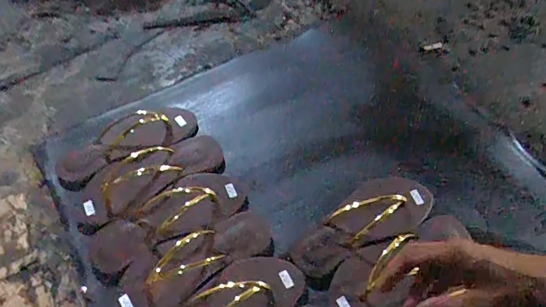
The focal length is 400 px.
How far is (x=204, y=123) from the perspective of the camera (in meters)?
0.73

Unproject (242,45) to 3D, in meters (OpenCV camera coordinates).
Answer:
(-0.068, -0.240, 0.887)

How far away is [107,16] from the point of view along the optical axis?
0.95 meters

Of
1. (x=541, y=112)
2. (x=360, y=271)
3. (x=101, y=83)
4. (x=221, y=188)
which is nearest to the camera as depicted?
(x=360, y=271)

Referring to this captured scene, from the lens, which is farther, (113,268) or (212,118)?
(212,118)

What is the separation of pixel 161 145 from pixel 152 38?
13.07 inches

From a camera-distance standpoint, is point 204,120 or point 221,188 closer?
point 221,188

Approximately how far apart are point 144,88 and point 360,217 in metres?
0.49

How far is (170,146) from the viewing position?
66.9 cm

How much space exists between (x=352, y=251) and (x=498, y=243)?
244 millimetres

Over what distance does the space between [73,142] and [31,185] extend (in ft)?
0.32

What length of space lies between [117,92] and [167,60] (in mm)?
130

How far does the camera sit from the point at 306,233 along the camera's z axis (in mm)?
579

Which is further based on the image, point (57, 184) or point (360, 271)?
point (57, 184)

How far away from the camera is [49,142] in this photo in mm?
714

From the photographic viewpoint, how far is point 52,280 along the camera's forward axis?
572 millimetres

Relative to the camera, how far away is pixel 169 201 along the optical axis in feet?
1.99

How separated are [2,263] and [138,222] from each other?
0.684ft

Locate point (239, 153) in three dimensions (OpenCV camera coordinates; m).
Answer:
(-0.059, 0.000, 0.698)

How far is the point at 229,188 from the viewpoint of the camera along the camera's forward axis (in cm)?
64.1

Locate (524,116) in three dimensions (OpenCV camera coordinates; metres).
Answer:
(0.450, -0.066, 0.716)

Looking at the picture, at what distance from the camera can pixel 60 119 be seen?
29.42 inches

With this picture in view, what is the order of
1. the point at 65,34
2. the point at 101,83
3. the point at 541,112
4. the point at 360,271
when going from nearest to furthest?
the point at 360,271 < the point at 541,112 < the point at 101,83 < the point at 65,34
